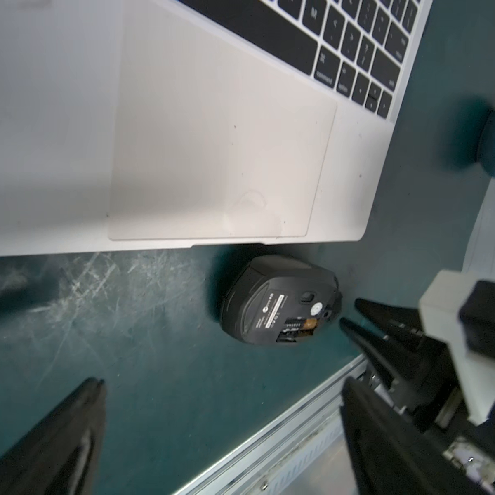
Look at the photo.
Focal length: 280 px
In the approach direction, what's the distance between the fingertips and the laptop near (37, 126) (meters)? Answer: 0.036 meters
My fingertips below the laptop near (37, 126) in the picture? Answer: yes
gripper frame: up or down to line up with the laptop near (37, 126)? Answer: up
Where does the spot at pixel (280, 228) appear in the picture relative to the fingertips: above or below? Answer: above
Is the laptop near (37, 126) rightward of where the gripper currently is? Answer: no
